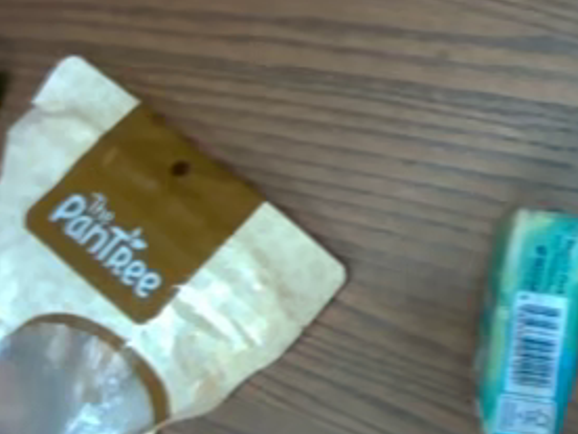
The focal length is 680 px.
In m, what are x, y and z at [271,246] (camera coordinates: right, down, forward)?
(-0.006, 0.012, 0.268)

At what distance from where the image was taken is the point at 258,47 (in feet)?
0.958

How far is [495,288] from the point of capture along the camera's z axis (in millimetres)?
222

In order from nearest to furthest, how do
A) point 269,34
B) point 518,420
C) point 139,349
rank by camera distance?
1. point 518,420
2. point 139,349
3. point 269,34

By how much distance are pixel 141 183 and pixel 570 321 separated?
170 mm

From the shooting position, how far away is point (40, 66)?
32.4 centimetres

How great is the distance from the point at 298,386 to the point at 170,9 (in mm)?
170

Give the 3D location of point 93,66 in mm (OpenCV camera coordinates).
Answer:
(-83, -66, 315)

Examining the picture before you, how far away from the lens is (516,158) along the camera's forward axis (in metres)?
0.257

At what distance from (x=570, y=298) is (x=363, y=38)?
136 mm

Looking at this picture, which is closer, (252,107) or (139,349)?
(139,349)

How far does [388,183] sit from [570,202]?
72 mm

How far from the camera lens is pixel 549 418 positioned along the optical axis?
0.202m

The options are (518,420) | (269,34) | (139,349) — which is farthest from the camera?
(269,34)

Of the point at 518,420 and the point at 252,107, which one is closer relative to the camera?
the point at 518,420

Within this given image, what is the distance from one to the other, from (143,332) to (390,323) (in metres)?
0.094

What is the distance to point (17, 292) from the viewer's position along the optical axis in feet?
0.908

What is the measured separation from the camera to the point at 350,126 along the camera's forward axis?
0.278m

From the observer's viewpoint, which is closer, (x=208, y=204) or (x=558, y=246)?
(x=558, y=246)

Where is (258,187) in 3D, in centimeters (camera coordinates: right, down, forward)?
(-1.1, -1.2, 29.0)

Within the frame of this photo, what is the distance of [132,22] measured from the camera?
310 millimetres

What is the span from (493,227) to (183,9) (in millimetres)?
161

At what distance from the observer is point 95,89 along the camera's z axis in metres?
0.302
